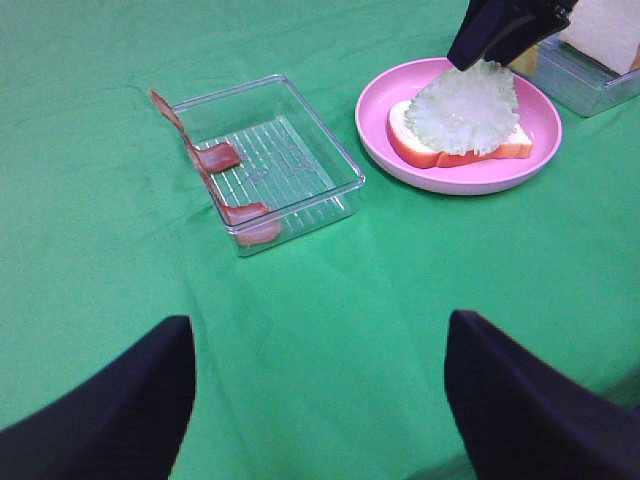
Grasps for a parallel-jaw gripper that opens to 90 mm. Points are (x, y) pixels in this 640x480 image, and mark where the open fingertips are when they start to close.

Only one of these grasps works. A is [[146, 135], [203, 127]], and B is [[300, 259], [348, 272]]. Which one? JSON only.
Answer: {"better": "A", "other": "misses"}

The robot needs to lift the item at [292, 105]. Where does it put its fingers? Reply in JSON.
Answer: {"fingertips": [[185, 180], [213, 171]]}

